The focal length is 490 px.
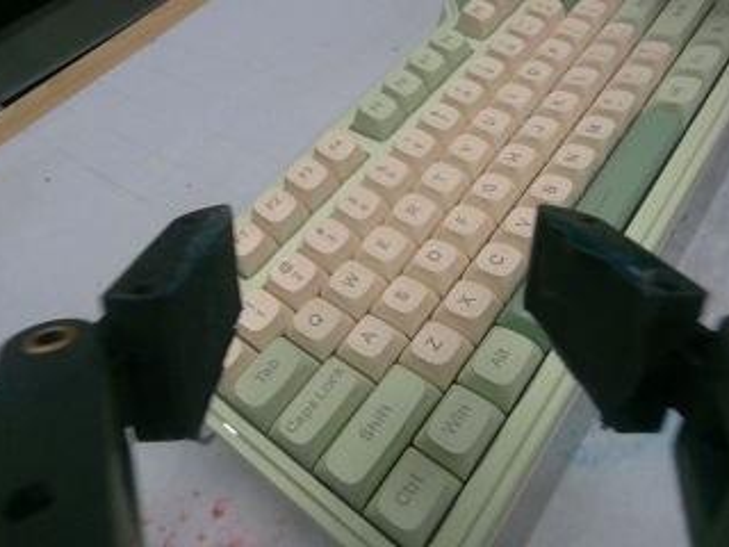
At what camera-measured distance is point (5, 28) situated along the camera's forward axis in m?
1.301

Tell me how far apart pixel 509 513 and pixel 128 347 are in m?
0.124

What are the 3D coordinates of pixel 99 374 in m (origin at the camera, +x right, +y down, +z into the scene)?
(-0.036, 0.014, 0.066)

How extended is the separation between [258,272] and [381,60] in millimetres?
189

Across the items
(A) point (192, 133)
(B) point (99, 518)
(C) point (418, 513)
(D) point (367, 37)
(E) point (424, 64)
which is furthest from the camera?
(D) point (367, 37)

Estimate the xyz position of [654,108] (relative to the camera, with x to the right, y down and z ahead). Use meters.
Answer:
(0.118, -0.067, 0.201)

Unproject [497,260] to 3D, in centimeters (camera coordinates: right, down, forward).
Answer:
(4.5, -0.4, 16.7)

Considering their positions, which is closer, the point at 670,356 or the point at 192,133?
the point at 670,356

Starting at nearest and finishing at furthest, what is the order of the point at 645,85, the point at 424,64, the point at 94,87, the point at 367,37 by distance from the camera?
the point at 645,85
the point at 424,64
the point at 367,37
the point at 94,87

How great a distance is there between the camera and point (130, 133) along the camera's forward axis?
315 millimetres

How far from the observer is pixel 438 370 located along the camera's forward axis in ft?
0.489

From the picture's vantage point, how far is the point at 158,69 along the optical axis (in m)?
0.360

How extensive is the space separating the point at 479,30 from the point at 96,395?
0.248m

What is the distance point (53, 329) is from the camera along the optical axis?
2.98 inches

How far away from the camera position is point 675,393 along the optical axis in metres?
0.078

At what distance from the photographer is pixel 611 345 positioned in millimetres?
82

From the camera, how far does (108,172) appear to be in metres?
0.295

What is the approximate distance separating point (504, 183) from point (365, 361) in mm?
86

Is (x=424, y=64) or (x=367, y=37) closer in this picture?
(x=424, y=64)

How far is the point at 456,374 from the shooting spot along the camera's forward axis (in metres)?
0.153

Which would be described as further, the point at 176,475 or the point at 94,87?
the point at 94,87

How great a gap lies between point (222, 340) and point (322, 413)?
0.198 feet

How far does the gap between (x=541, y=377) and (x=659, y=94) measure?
0.135 m
